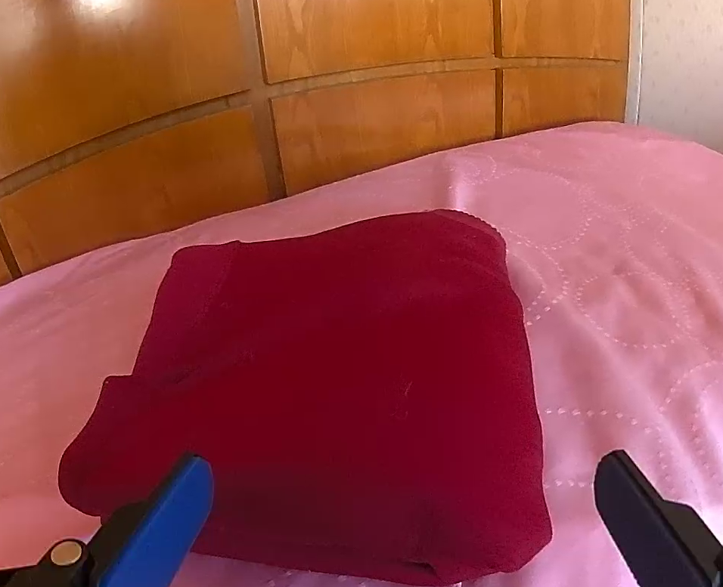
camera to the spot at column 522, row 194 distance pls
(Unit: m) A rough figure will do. 0.48 meters
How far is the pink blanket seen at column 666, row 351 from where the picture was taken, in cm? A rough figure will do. 26 centimeters
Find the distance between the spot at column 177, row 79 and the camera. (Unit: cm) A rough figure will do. 49 centimeters
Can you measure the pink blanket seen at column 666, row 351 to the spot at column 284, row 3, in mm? 546 millimeters
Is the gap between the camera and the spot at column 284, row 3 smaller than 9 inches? no
